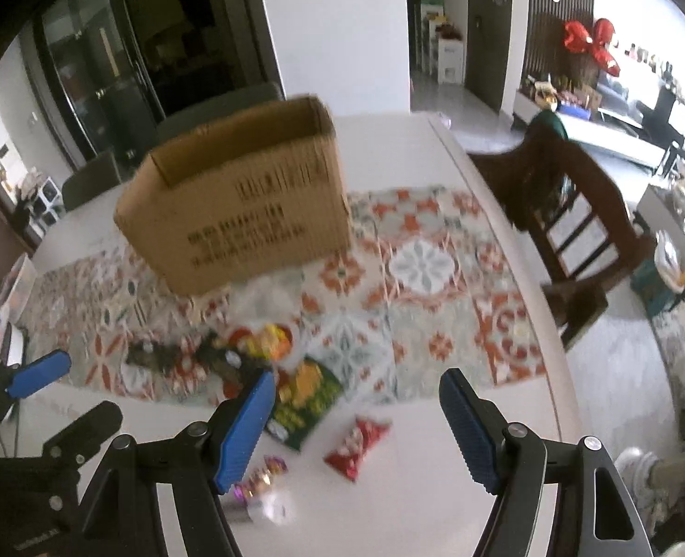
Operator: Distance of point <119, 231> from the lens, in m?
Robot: Roughly 0.476 m.
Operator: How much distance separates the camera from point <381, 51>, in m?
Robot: It's 0.982 m away.
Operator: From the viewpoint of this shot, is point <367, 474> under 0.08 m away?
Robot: no
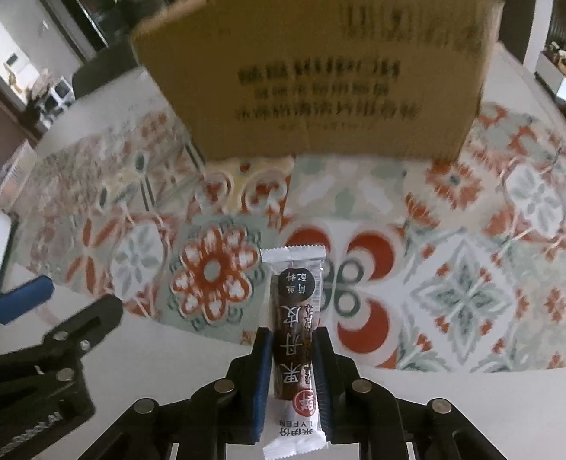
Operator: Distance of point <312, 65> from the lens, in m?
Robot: Roughly 0.141 m.
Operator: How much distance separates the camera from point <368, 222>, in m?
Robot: It's 0.184 m away.
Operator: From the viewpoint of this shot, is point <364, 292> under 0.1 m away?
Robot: no
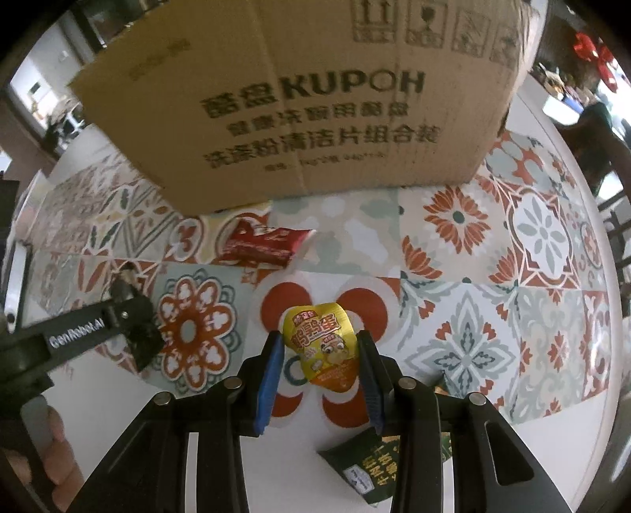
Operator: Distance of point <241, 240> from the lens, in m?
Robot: Roughly 0.145 m.
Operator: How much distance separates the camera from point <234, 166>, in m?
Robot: It's 0.129 m away.
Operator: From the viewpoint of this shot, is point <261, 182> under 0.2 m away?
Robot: yes
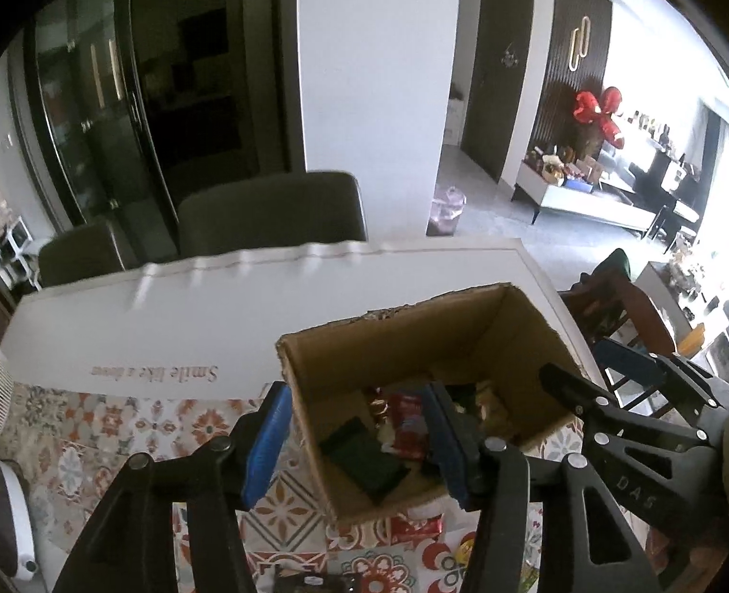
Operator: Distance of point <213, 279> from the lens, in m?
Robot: Roughly 0.474 m.
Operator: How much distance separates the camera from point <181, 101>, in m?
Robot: It's 1.393 m away.
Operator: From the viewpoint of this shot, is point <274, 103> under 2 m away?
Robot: yes
